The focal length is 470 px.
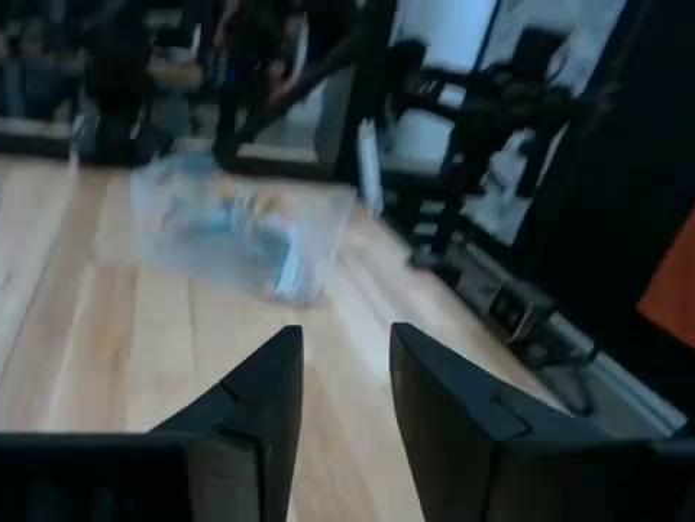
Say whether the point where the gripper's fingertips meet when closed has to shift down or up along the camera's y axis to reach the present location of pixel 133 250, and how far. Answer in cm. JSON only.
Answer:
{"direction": "up", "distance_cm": 3.1}

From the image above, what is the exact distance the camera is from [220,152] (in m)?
0.712

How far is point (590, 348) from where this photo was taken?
7.339 feet

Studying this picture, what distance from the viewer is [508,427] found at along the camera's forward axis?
0.063 metres

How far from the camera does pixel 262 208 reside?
0.467 meters

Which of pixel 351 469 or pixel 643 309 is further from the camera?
pixel 643 309

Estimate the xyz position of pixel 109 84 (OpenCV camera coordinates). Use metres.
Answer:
(-0.325, -0.240, 0.612)

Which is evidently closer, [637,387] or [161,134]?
[161,134]

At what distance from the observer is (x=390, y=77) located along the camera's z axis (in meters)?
0.744

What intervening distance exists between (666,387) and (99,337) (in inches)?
86.29

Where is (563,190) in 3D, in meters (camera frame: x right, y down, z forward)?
(1.065, -0.348, 2.417)

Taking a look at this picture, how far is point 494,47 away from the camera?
278.9cm

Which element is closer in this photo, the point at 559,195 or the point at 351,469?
the point at 351,469

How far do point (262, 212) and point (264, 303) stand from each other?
0.320 ft

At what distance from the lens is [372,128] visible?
75.6 centimetres

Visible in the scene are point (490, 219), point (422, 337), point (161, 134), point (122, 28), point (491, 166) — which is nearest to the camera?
point (422, 337)

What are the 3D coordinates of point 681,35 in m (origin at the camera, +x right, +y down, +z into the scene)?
(1.268, -0.860, 1.900)

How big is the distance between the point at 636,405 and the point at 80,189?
215.4 cm

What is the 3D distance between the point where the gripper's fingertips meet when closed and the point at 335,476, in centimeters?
19.4

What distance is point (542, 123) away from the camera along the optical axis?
0.757 m

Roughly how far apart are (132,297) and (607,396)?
6.821 feet

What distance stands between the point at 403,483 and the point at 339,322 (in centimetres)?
16.5

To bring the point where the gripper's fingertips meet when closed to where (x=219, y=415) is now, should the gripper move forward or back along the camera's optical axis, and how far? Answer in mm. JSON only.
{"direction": "back", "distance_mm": 47}

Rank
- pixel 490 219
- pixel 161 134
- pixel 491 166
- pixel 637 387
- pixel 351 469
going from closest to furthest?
1. pixel 351 469
2. pixel 161 134
3. pixel 491 166
4. pixel 637 387
5. pixel 490 219

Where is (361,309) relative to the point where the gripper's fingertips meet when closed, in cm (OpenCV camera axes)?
(1.1, 2.6, 34.0)

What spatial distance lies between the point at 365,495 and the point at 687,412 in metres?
2.077

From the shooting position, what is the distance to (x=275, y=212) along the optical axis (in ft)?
1.544
